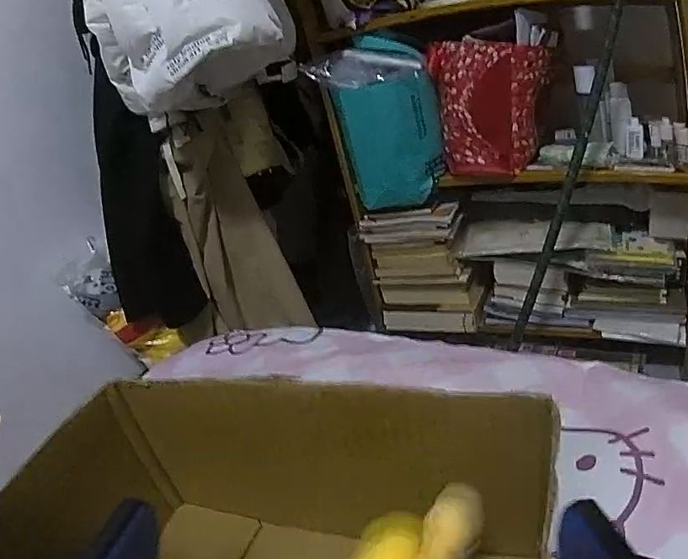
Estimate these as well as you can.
Query: farther from camera: the point at column 659, row 407 than the point at column 438, row 444? Reply YES or NO.
Result: YES.
Query: how far is the point at column 596, row 55 from the point at column 419, row 92 in real life
[mm] Reply in plain English.
Result: 411 millimeters
Query: Need to know if the point at column 596, row 55 is further from the camera than the point at column 82, row 197. Reply YES or NO.
Result: NO.
Query: What distance separates the point at column 659, row 407 from the point at column 438, row 444? [mm] Reply in plain English.
Result: Best guess: 202 millimeters.
Query: In this picture, how far from the camera is the point at column 419, row 92? [mm] Reply in plain English.
Result: Roughly 881 millimeters.
Query: Could you figure out which of the point at column 475, row 52 and the point at column 62, row 311 is farther away? Reply in plain English.
Result: The point at column 62, row 311 is deeper.
